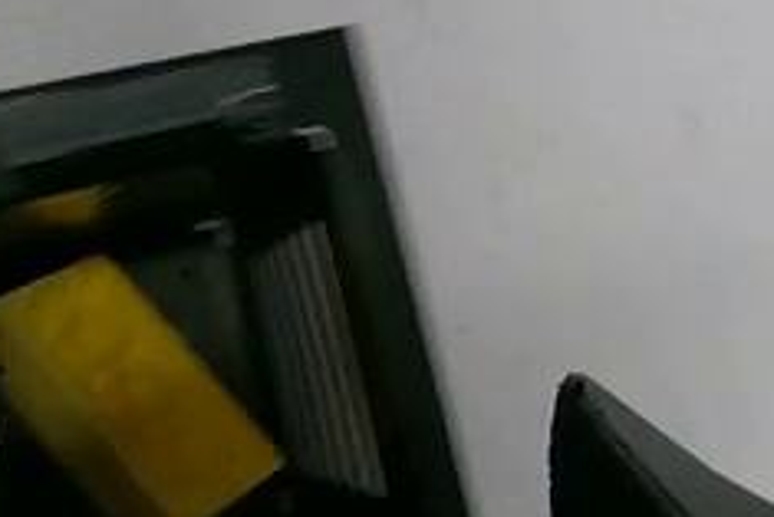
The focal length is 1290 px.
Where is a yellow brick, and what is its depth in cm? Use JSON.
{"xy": [103, 380], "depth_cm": 25.3}
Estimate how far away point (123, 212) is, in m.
0.247
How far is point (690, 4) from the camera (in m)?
0.375
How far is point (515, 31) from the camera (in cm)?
36.2
